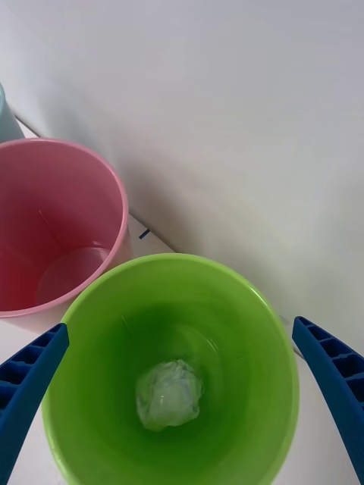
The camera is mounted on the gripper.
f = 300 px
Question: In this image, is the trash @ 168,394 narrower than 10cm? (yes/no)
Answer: yes

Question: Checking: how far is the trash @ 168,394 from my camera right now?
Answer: 32.8cm

